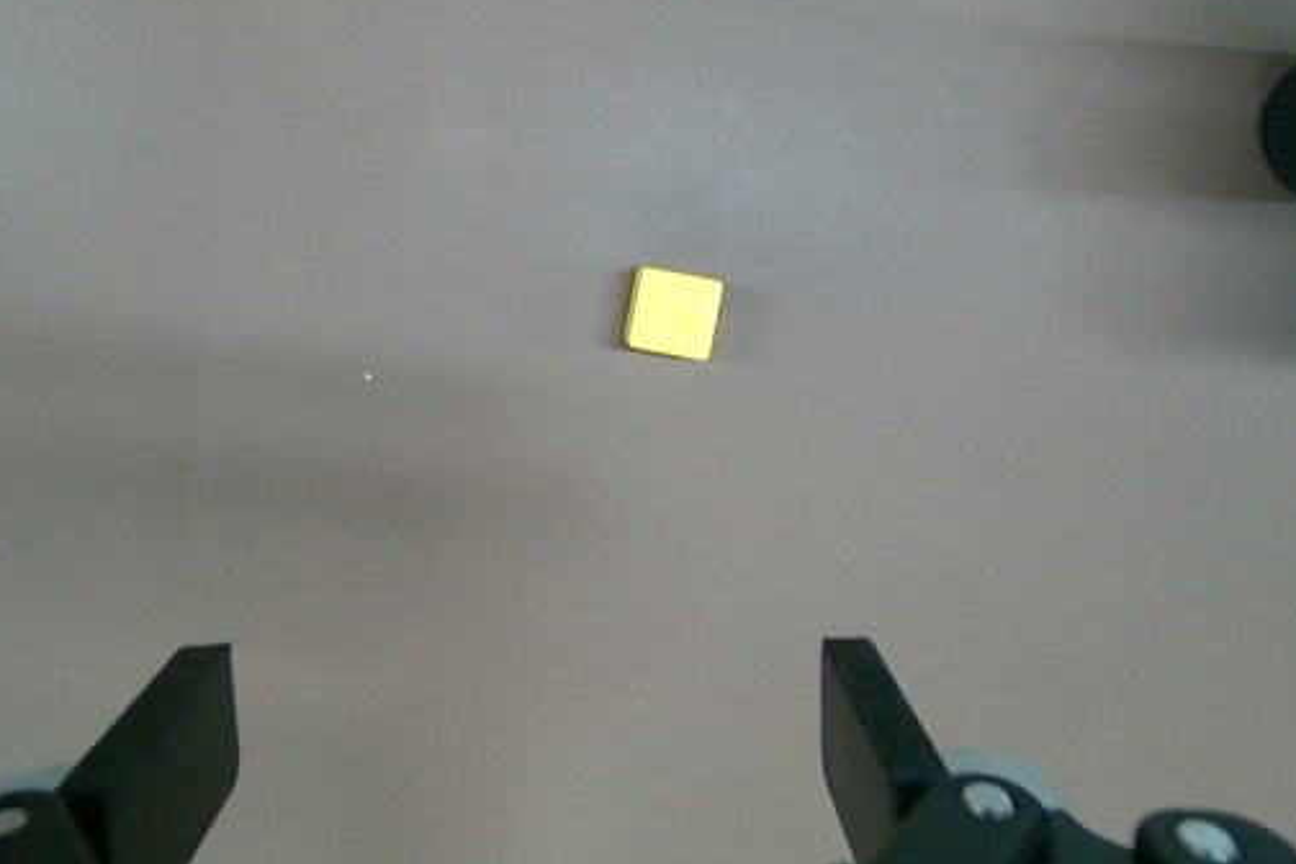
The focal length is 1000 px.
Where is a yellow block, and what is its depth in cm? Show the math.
Position in the image: (672, 304)
Opposite edges: (632, 306), (715, 320)
Span in pixels = √((715 - 632)² + (320 - 306)²) = 84 px
Actual span ≈ 5.2 cm
Depth = focal length · actual span / span in pixels = 1000 · 5.2 / 84 = 61.9 cm
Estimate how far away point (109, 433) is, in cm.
64.4
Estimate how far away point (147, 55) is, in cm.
63.1
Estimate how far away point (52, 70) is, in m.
0.630
